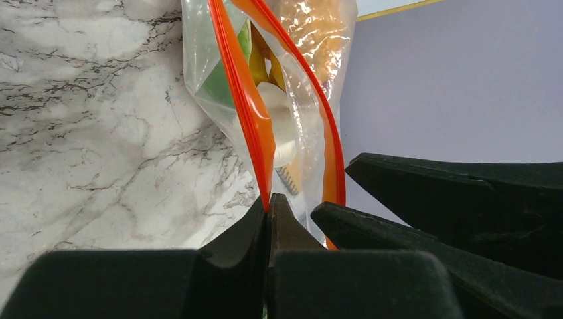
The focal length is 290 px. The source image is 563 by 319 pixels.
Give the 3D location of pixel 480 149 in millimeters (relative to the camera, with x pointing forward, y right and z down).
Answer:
(516, 355, -24)

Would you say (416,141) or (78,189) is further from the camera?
(416,141)

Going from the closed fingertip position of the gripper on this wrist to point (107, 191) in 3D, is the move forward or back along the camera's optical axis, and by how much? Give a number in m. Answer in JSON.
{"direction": "forward", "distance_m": 0.062}

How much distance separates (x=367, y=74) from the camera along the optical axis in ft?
1.891

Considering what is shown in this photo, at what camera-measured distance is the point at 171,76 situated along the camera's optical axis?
23.4 centimetres

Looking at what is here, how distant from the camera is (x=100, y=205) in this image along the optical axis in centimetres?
20.9

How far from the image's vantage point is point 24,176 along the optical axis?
6.53 inches

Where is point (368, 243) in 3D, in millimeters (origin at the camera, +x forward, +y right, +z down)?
(107, 31, 30)

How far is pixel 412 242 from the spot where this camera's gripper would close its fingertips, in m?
0.073

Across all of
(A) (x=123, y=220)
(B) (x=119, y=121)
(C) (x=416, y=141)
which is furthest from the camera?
(C) (x=416, y=141)

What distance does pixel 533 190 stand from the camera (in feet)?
0.342

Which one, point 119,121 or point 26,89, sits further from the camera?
point 119,121

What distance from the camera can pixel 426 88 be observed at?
531 mm

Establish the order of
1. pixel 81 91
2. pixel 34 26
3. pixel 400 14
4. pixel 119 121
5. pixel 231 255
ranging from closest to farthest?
pixel 231 255 → pixel 34 26 → pixel 81 91 → pixel 119 121 → pixel 400 14

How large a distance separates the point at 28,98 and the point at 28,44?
0.029 meters

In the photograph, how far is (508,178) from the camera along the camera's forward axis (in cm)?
11.0

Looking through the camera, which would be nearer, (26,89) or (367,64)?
(26,89)

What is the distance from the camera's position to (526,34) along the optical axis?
0.440 m

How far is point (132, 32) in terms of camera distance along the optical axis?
0.652 ft

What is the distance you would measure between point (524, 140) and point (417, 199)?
489 mm

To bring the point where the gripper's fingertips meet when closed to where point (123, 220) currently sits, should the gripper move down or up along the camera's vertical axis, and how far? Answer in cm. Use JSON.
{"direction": "down", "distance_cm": 2.8}

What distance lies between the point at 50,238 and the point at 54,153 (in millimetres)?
56

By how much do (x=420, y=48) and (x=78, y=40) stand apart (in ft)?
1.715

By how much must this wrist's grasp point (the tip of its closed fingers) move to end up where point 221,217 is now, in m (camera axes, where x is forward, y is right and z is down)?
(0.188, -0.066, 0.045)

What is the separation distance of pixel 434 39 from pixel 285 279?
23.10 inches

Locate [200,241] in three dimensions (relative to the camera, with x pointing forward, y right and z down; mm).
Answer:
(314, -92, 86)

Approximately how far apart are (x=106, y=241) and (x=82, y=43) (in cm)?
14.1
